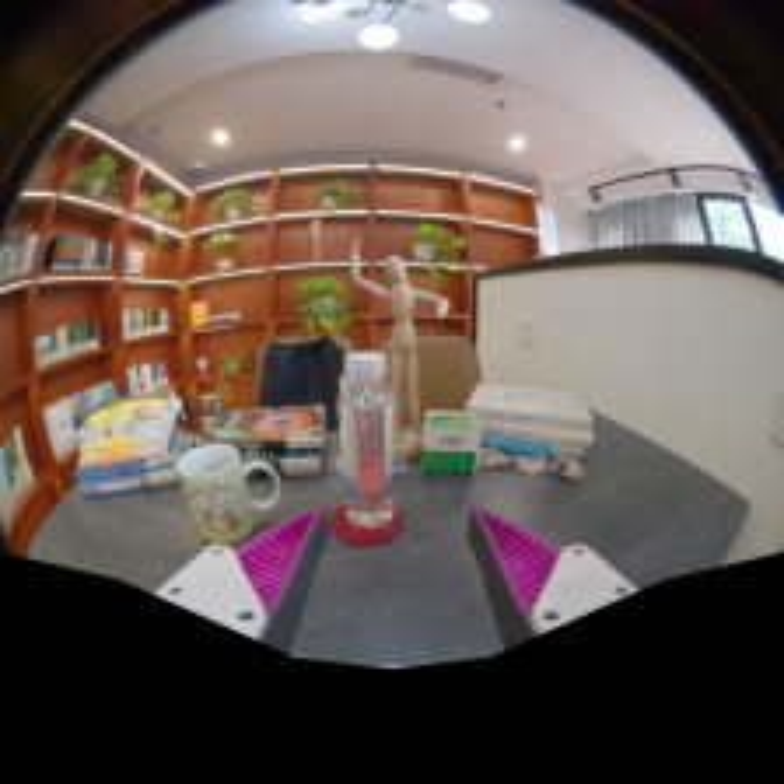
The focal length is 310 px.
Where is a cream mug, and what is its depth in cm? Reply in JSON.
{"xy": [215, 474], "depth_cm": 25.6}
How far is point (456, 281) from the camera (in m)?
2.35
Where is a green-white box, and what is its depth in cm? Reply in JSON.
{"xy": [453, 439], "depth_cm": 43.1}
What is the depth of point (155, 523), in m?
0.27
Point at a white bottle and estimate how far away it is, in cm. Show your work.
Location: (365, 397)
Edge pixels: (340, 440), (389, 438)
Apparent span = √((389 − 340)² + (440 − 438)²) = 49 px
Actual span ≈ 4.9 cm
Depth = focal length × actual span / apparent span = 310 × 4.9 / 49 = 31.0 cm
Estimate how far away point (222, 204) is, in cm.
175.2
